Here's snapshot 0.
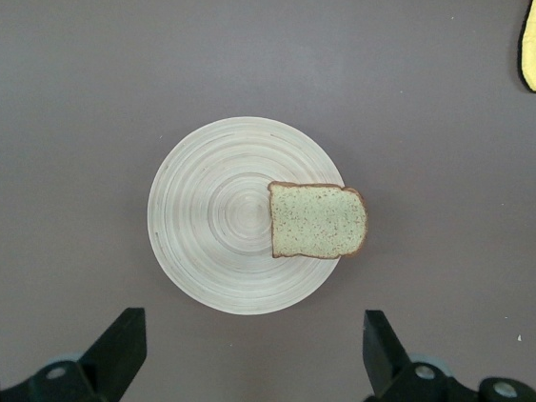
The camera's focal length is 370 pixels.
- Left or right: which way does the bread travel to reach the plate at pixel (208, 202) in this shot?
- Left.
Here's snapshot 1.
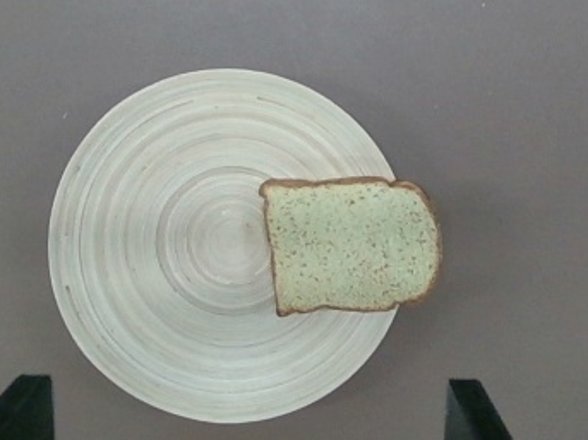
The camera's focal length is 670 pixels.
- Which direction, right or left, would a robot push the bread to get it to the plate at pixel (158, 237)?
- Left.
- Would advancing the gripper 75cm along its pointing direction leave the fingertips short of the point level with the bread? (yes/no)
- No.
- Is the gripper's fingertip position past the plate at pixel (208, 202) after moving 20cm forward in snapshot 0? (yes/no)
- No.
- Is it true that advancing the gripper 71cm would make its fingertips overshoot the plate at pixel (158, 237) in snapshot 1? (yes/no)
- Yes.
